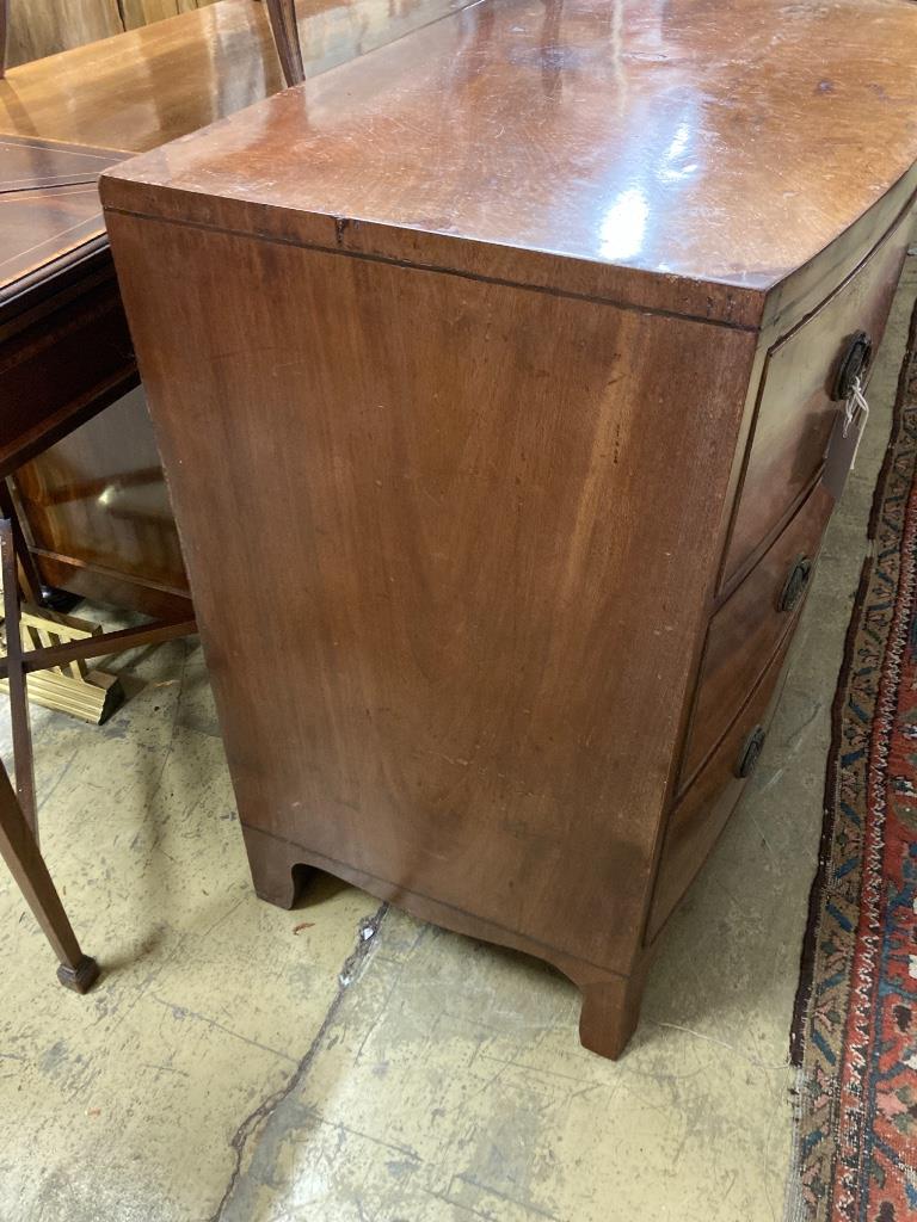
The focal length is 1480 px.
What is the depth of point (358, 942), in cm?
164.5
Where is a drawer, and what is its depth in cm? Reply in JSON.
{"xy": [754, 629], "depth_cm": 136.6}
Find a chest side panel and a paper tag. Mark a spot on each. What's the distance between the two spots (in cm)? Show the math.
Chest side panel: pixel (441, 563), depth ~ 124.6 cm
Paper tag: pixel (845, 442), depth ~ 137.8 cm
Gap in the image plane ~ 39.3 cm
Depth gap = 137.8 - 124.6 = 13.2 cm
Distance = sqrt(gap in the image plane**2 + depth gap**2) = sqrt(39.3**2 + 13.2**2) = 41.5 cm
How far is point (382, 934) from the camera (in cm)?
165.3
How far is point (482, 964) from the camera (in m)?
1.624
